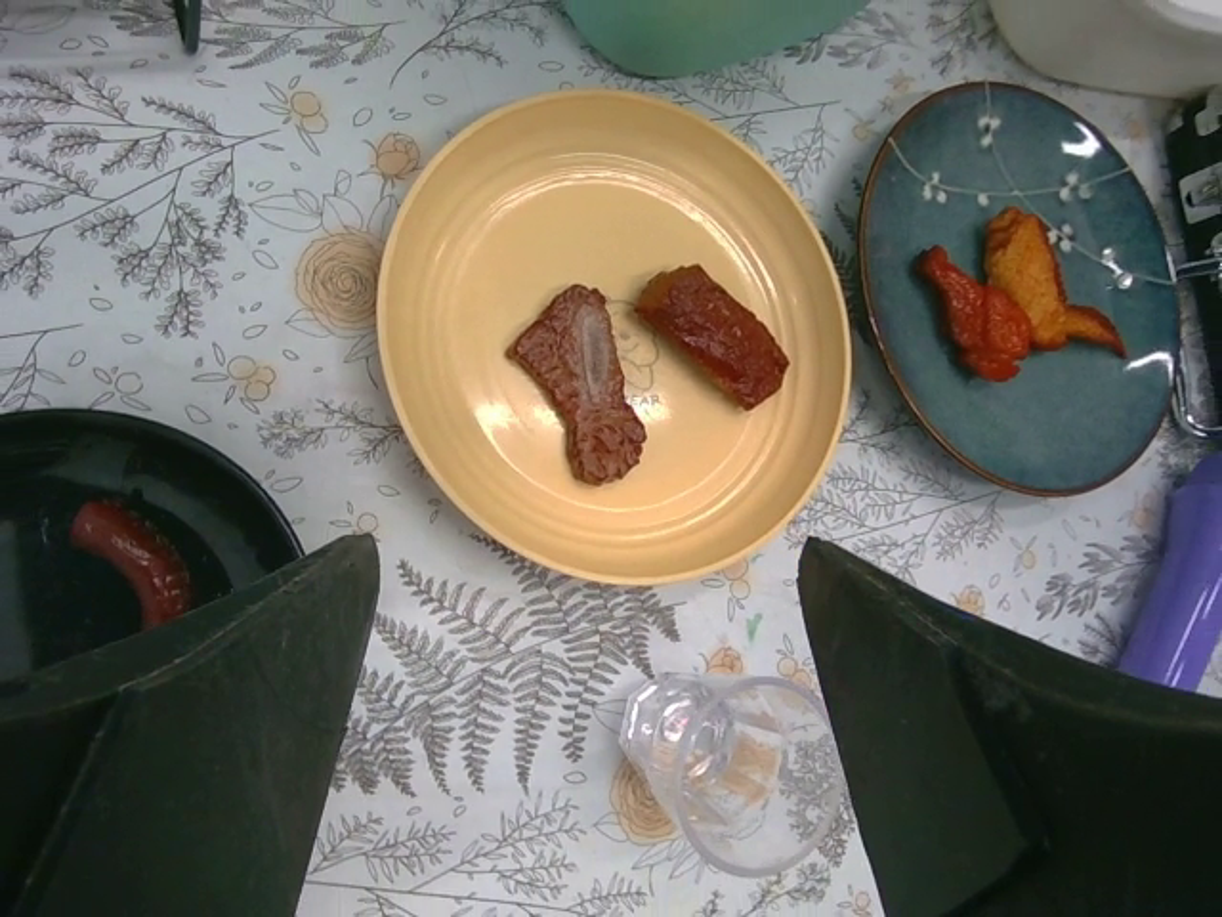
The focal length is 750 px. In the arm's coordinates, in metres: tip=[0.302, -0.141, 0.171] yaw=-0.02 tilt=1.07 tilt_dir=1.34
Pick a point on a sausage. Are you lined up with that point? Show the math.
Sausage: pixel (130, 554)
Where the gripper would land, going straight down: (455, 569)
Gap right in the picture ≈ -0.107 m
Gap up in the picture ≈ 0.003 m
Picture right, in the arm's axes = (cos(yaw), sin(yaw)) = (cos(-0.02), sin(-0.02)) = (1.000, -0.020)
Picture up, in the arm's axes = (-sin(yaw), cos(yaw)) = (0.020, 1.000)
Move = gap right × picture right + gap up × picture up = -0.107 × (1.000, -0.020) + 0.003 × (0.020, 1.000) = (-0.107, 0.005) m
Target = tip + move = (0.302, -0.141) + (-0.107, 0.005) = (0.195, -0.136) m
Distance to move = √((-0.107)² + 0.005²) = 0.107 m
Lined up (within 0.02 m)? 0.107 ≥ 0.02, so no
